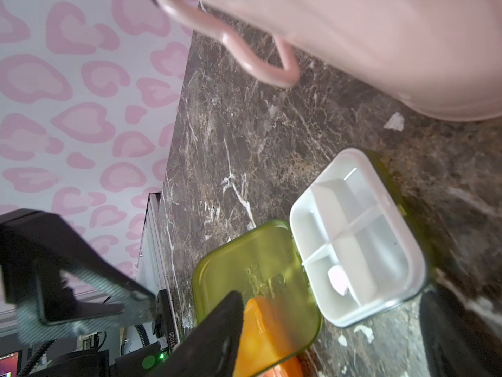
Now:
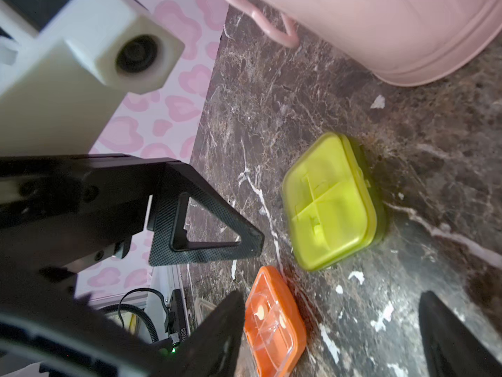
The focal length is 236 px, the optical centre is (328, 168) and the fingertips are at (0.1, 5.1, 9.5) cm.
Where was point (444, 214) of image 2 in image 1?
[484, 287]
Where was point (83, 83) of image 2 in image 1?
out of view
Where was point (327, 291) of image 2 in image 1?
[328, 338]
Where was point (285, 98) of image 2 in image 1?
[274, 97]
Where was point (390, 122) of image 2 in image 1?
[410, 151]
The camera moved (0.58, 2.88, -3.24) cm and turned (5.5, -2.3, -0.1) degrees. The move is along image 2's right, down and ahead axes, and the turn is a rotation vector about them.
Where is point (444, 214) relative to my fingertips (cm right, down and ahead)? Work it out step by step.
In image 1: (484, 287)
Lens distortion: small
Without the rotation = (484, 287) rotated by (-5.5, 2.3, 0.1) degrees = (507, 321)
Shift in y = 321 − 214 = 107 px
Pixels from centre = 321 − 168 = 153 px
Depth = (focal length × move down − pixels from centre × move ahead) / shift = (236 × 2.88 − 153 × (-3.24)) / 107 = (679.68 − (-495.72)) / 107 = 1175.4 / 107 = 11.0 cm
Right of the camera = (x − centre x) × depth / focal length = (444 − 328) × 11.0 / 236 = 5.4 cm
Down from the camera = (y − centre y) × depth / focal length = (214 − 168) × 11.0 / 236 = 2.1 cm
Offset = (right, down, depth) − fingertips = (5.4, 2.1, 11.0) − (0.1, 5.1, 9.5) = (5.3, -3.0, 1.5) cm
Is that point where the fingertips would close? no
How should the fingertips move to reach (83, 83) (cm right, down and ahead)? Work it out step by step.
In image 1: out of view, so can't triangulate
Depth by eye ≈ 9.8 cm
Right of the camera ≈ -10.2 cm
Down from the camera ≈ -3.3 cm
Offset = (right, down, depth) − fingertips = (-10.2, -3.3, 9.8) − (0.1, 5.1, 9.5) = (-10.3, -8.4, 0.3) cm
Is that point where the fingertips would close? no
